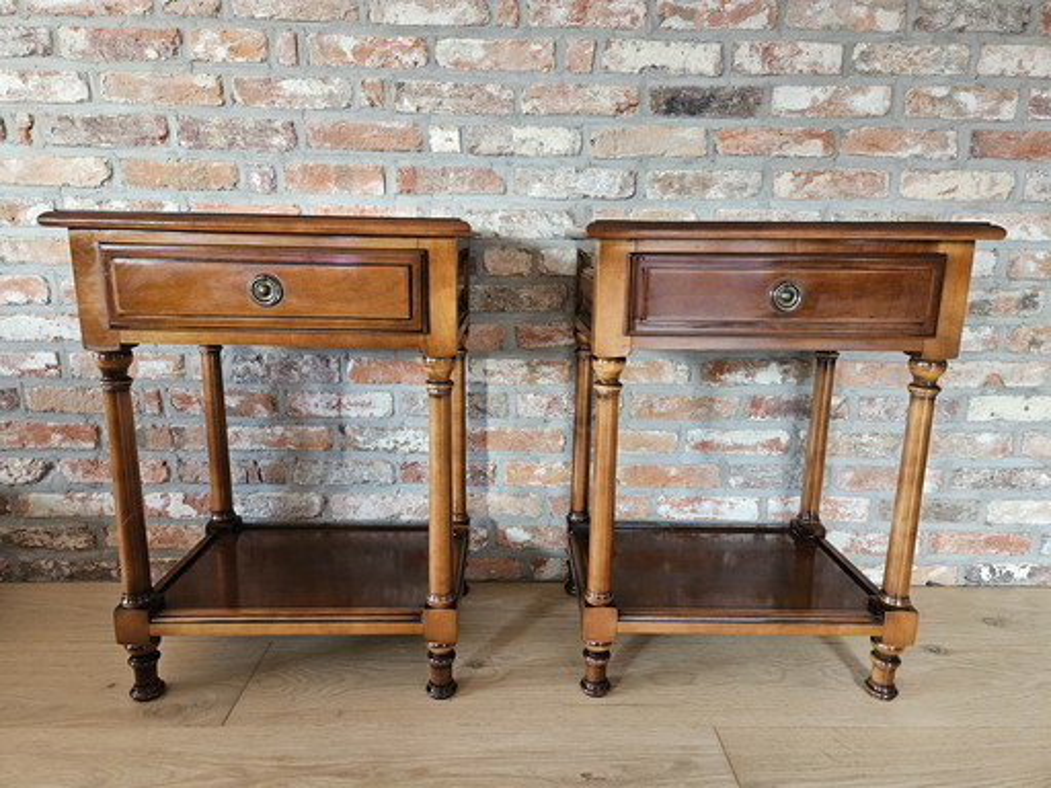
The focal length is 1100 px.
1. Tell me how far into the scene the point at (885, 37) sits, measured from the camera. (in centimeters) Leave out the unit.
166.3
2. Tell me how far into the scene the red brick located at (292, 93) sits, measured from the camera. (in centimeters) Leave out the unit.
166.7
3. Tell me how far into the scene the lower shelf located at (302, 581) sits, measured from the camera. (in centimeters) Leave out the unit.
160.4
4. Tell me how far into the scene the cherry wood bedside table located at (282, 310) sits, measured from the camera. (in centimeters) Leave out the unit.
140.5
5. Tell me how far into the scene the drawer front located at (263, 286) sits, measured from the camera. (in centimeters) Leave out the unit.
139.5
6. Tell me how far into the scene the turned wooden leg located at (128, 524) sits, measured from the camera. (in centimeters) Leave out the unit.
147.8
